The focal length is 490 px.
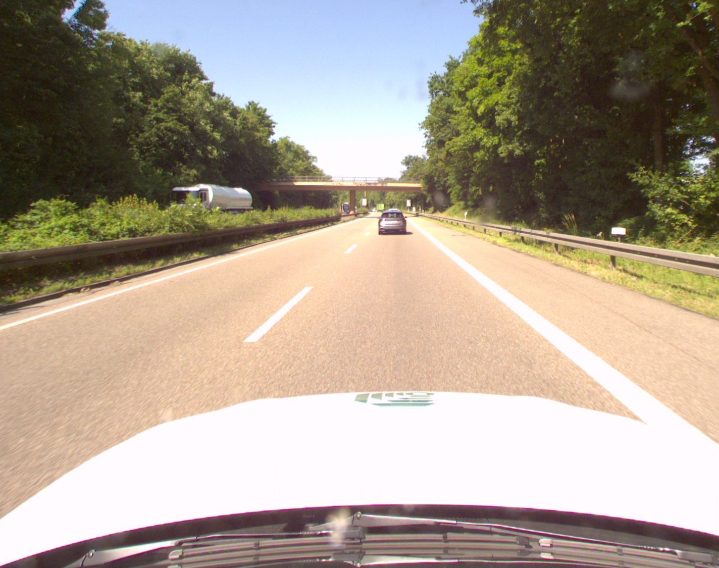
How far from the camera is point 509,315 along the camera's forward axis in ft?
22.8

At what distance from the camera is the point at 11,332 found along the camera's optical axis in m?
6.75

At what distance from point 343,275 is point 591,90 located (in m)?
15.7

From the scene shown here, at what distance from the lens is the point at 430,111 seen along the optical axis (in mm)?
41984

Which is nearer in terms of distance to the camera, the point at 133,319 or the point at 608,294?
the point at 133,319

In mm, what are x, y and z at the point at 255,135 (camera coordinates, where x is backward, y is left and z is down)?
(-75977, 16271, -23270)

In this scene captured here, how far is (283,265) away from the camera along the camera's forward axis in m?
14.0

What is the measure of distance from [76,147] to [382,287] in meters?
38.2

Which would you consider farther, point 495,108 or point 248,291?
point 495,108

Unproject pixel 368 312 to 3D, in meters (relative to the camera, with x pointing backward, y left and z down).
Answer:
(-7.41, -0.16, 0.39)

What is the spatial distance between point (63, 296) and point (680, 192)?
1490 centimetres

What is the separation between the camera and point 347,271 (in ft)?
40.8

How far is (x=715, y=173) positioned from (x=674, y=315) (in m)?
6.28

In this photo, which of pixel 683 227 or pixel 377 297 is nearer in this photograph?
pixel 377 297

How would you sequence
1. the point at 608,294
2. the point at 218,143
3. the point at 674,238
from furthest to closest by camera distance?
1. the point at 218,143
2. the point at 674,238
3. the point at 608,294

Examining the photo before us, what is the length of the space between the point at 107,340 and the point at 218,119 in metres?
60.3

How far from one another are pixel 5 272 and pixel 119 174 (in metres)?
35.5

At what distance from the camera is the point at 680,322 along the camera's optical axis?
630 cm

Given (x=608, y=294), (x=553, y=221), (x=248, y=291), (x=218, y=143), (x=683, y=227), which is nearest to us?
(x=608, y=294)

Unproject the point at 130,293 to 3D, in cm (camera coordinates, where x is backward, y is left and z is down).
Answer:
(-960, 427, 13)

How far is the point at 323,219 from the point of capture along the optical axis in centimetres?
4684

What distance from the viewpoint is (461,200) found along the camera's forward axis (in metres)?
67.9

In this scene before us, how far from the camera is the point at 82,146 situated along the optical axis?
33.9 m
